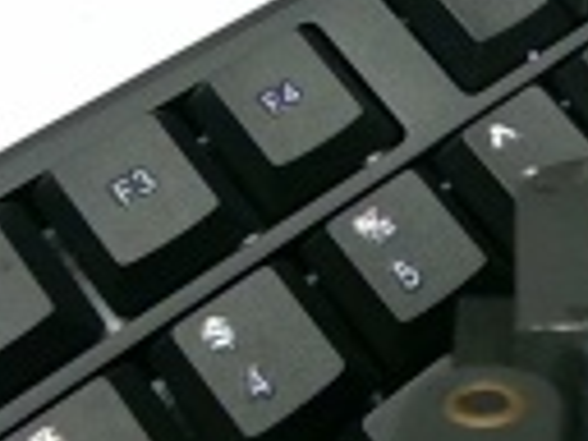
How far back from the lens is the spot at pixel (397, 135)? Close to 119 millimetres.
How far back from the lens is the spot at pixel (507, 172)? Close to 111 millimetres.
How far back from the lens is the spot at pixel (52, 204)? Close to 113 millimetres.
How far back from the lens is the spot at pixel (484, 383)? Close to 71 millimetres.
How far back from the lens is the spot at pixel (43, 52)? Close to 145 millimetres.
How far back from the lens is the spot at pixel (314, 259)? Close to 110 millimetres.
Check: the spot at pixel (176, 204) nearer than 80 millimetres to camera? no
